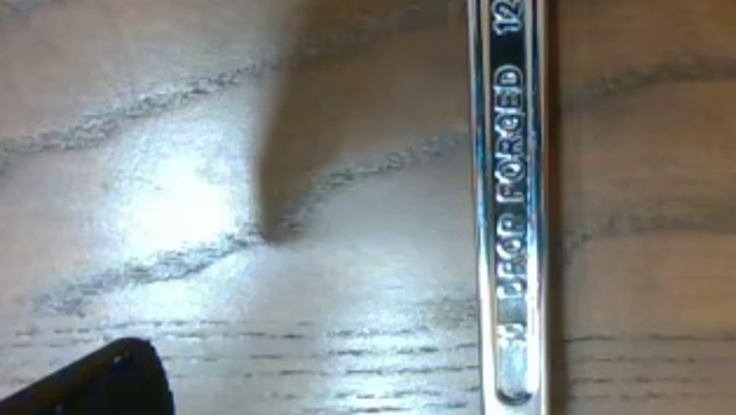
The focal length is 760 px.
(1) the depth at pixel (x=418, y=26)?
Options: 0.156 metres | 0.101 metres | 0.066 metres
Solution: 0.101 metres
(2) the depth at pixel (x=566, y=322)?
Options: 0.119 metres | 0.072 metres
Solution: 0.119 metres
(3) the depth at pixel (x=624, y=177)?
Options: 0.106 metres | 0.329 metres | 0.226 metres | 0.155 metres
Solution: 0.106 metres
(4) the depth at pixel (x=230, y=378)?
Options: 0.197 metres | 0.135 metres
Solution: 0.135 metres
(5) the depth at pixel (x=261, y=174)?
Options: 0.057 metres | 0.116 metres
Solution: 0.116 metres
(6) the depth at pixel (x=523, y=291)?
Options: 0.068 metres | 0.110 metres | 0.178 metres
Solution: 0.110 metres
